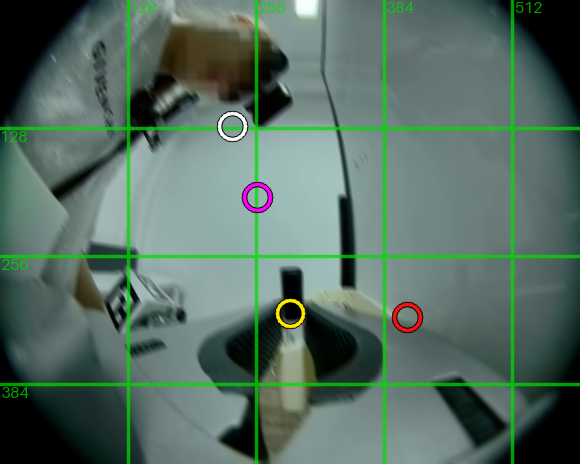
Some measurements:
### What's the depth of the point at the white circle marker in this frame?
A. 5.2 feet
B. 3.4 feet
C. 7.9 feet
A

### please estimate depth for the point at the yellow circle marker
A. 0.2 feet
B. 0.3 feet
B

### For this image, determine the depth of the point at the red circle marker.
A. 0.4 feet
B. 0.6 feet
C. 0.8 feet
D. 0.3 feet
D

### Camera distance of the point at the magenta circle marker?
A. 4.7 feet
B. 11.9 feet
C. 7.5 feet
A

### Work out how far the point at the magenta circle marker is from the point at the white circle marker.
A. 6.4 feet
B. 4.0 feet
B

